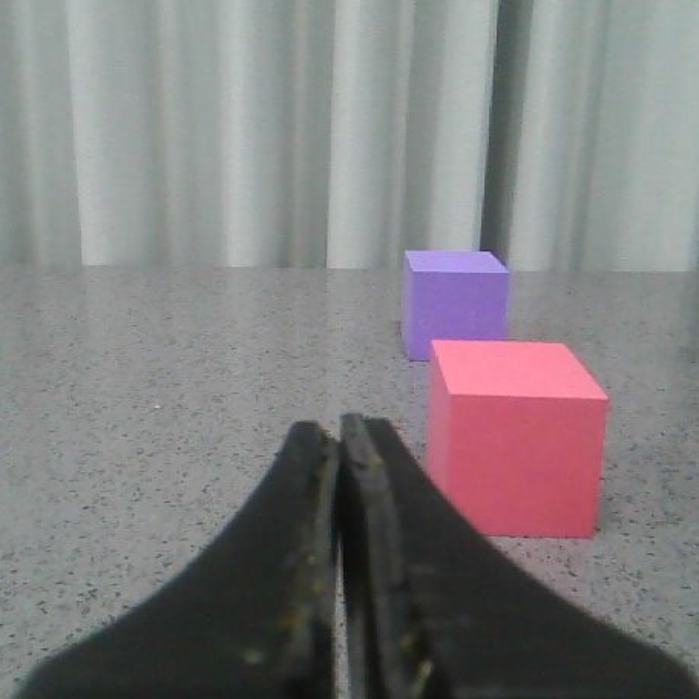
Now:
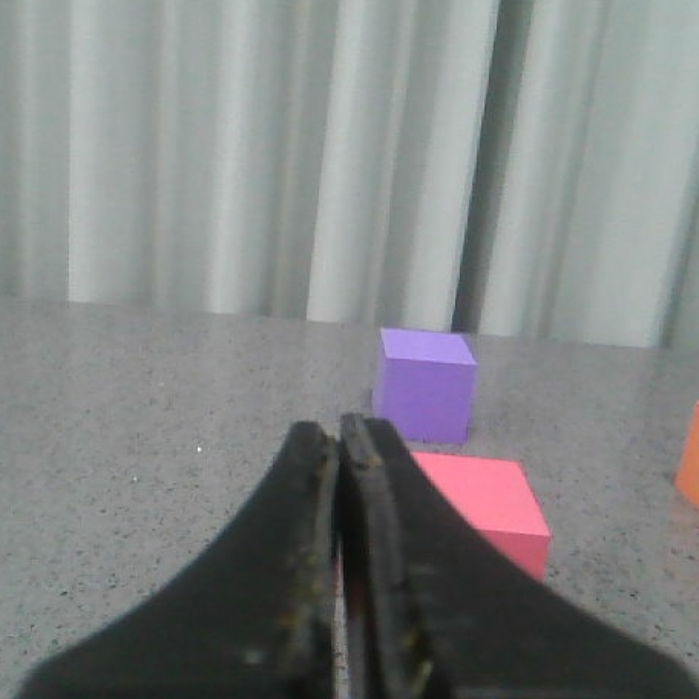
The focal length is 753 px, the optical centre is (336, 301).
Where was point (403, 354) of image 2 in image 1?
[431, 268]
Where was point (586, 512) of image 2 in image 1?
[640, 412]
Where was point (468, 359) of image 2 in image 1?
[500, 269]
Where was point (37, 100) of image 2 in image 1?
[36, 59]
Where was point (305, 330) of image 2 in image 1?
[327, 276]
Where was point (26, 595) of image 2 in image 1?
[47, 510]
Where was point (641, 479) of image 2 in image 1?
[696, 381]
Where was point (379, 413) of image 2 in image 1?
[408, 335]
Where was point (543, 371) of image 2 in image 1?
[579, 297]
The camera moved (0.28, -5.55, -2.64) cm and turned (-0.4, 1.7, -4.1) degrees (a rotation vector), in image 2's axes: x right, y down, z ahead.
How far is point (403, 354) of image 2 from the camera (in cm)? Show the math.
Same point in image 1: (431, 268)
Lens distortion: small
Corrected for the turn = (431, 268) rotated by (0.4, -1.7, 4.1) degrees = (411, 269)
Disparity in y = 269 - 354 = -85 px
Pixels from centre = 269 - 301 = -32 px
Depth = (focal length * move down - pixels from centre * move ahead) / disparity = (753 * (-5.55) - (-32) * (-2.64)) / (-85) = (-4179.15 - 84.48) / (-85) = -4263.63 / (-85) = 50.2 cm
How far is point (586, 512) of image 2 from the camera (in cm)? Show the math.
Same point in image 1: (640, 412)
Lens distortion: small
Corrected for the turn = (640, 412) rotated by (0.4, -1.7, 4.1) degrees = (606, 426)
Disparity in y = 426 - 512 = -86 px
Pixels from centre = 426 - 301 = 125 px
Depth = (focal length * move down - pixels from centre * move ahead) / disparity = (753 * (-5.55) - 125 * (-2.64)) / (-86) = (-4179.15 - (-330)) / (-86) = -3849.15 / (-86) = 44.8 cm
